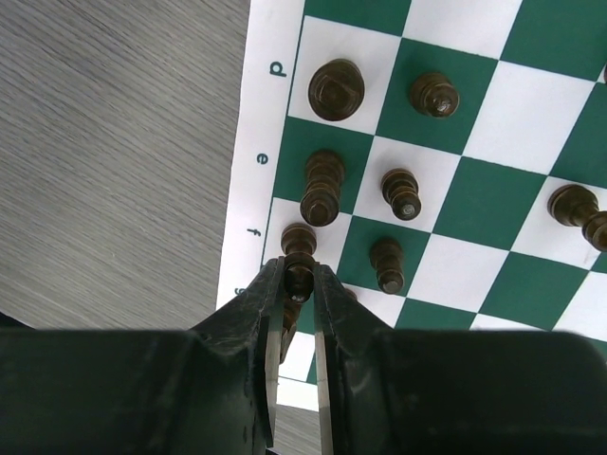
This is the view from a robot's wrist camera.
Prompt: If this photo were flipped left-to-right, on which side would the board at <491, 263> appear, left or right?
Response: Left

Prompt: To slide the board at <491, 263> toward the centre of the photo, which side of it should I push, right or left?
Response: Right

